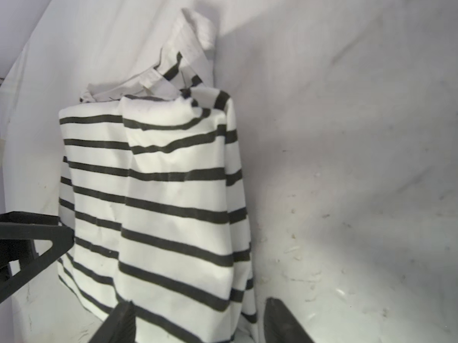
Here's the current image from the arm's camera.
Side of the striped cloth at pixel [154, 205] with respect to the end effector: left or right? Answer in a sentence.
Relative to my fingers, the striped cloth at pixel [154, 205] is on my left.
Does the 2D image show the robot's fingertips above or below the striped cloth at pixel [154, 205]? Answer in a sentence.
The robot's fingertips appear below the striped cloth at pixel [154, 205] in the 2D image.
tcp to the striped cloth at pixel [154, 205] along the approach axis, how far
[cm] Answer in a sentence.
The along-axis distance from the fingertips to the striped cloth at pixel [154, 205] works out to 6.3 centimetres.
